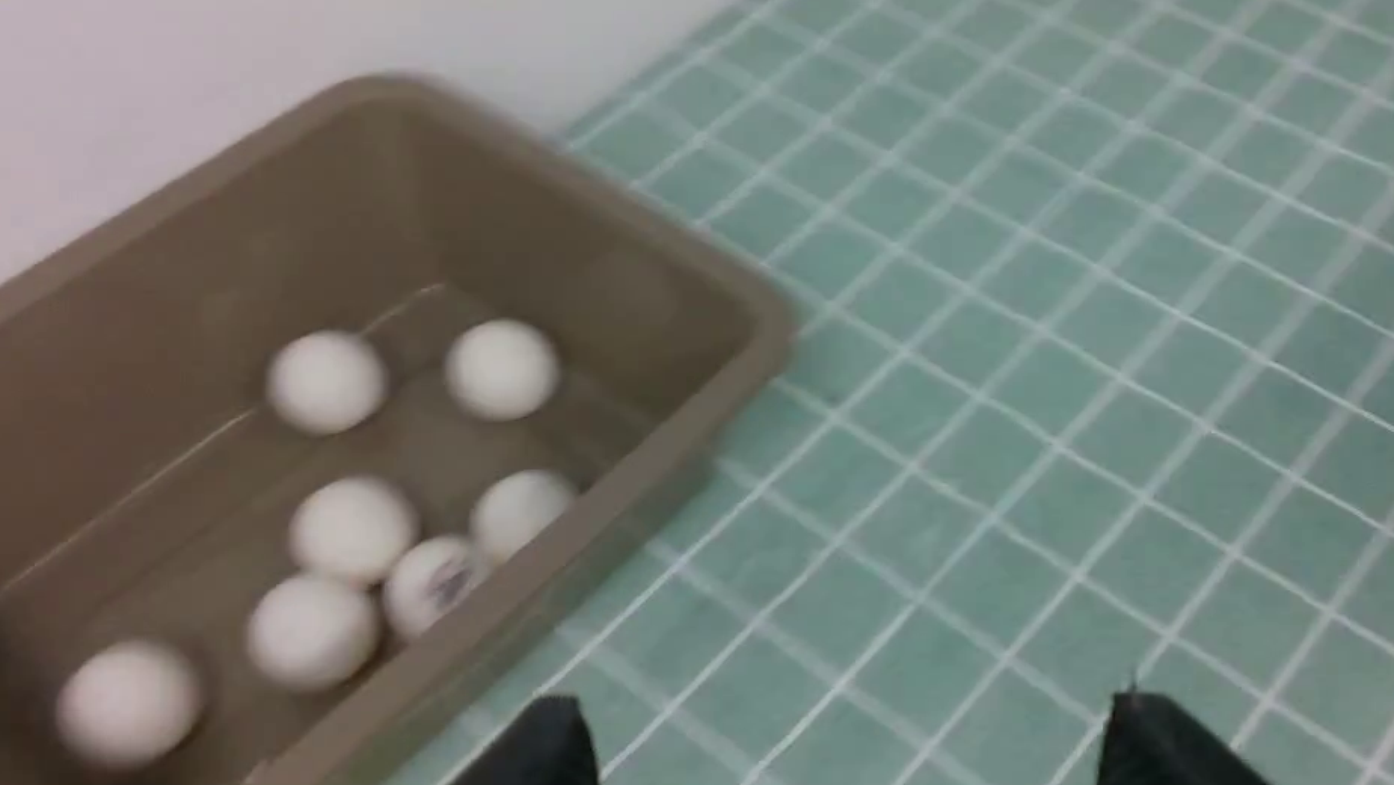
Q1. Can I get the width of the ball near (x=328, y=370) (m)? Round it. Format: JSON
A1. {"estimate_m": 0.04}

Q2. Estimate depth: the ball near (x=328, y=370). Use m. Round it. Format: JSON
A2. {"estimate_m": 0.51}

